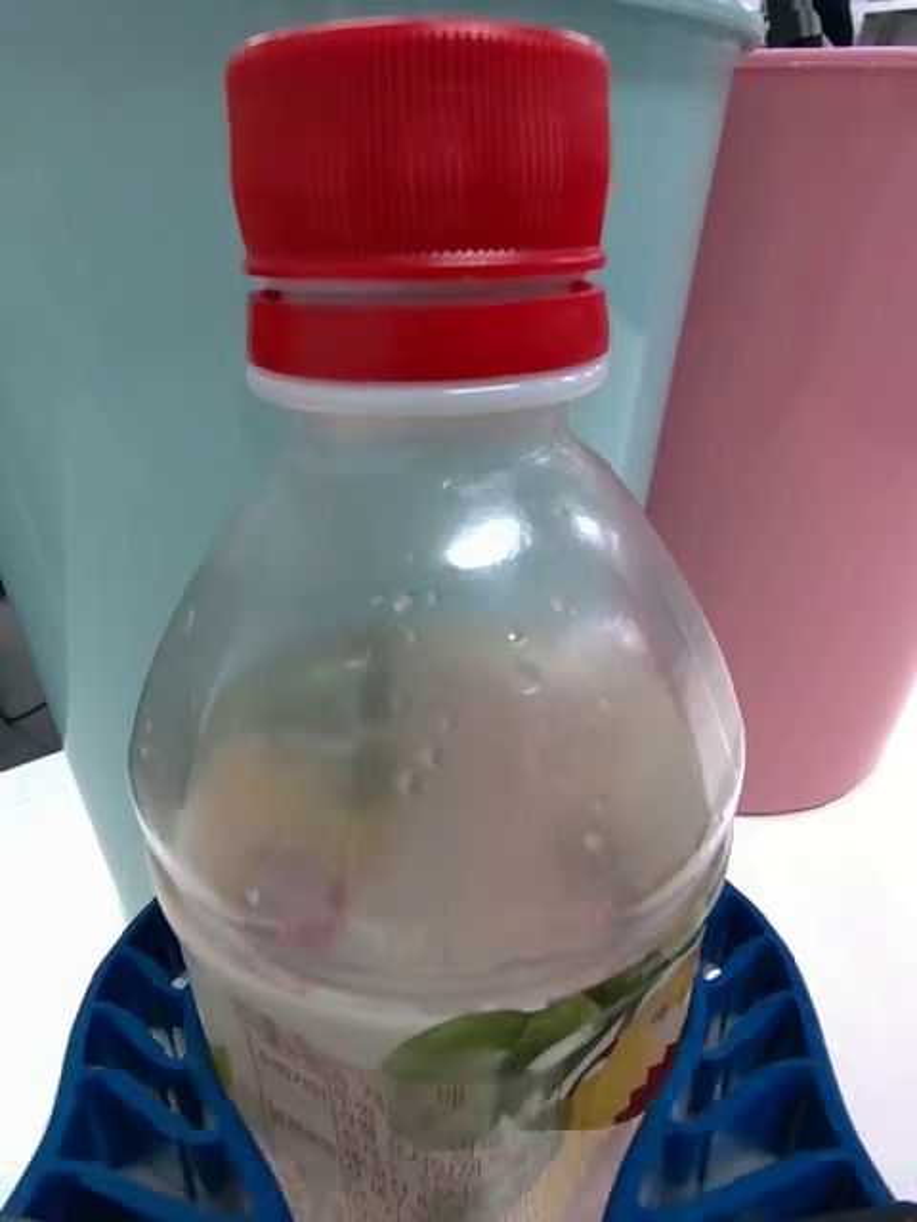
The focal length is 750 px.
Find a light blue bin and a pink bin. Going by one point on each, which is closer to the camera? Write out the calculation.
Light blue bin: at (125, 417), depth ≈ 10.2 cm
Pink bin: at (788, 461), depth ≈ 19.7 cm
Comparison: 10.2 < 19.7
Answer: light blue bin
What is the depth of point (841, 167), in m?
0.160
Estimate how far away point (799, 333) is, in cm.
18.0
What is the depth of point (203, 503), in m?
0.107
